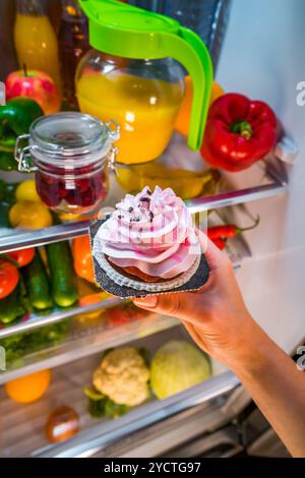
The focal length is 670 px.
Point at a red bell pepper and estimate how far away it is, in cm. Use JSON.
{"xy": [238, 132], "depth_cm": 79.4}
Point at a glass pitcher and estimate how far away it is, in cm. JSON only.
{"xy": [132, 100], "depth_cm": 74.8}
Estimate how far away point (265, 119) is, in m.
0.779
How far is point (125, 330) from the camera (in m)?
0.902
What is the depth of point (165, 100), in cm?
76.4
